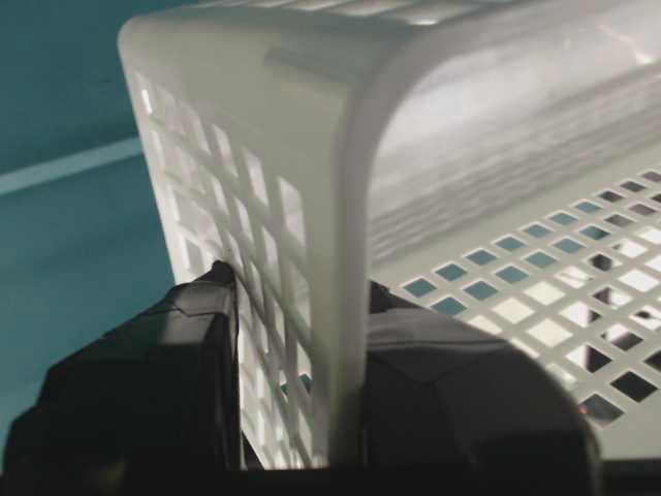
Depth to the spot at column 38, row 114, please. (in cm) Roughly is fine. 42 centimetres.
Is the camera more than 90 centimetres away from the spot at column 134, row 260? No.
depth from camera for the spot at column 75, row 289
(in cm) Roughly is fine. 48 centimetres.
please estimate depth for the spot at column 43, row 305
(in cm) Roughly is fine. 47 centimetres.
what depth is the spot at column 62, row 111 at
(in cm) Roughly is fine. 43 centimetres.
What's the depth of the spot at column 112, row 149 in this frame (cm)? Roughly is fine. 46 centimetres.
